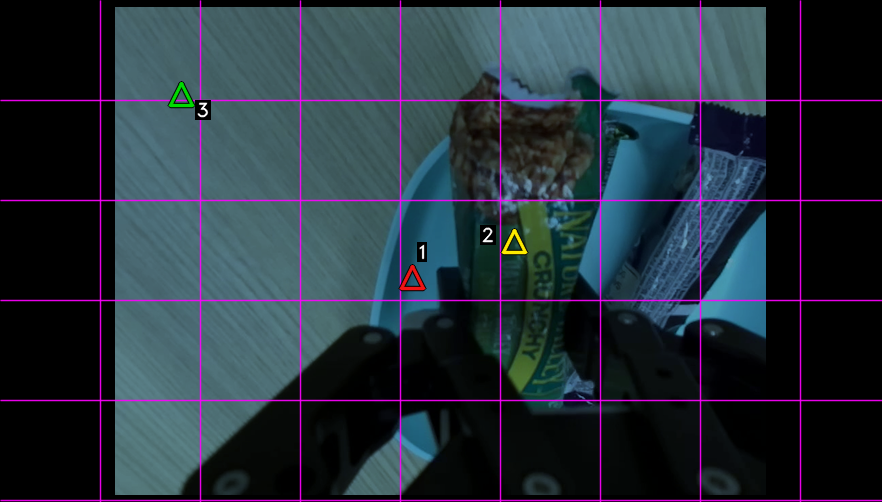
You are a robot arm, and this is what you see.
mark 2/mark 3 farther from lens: mark 3
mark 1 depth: 230 mm
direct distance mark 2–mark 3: 150 mm
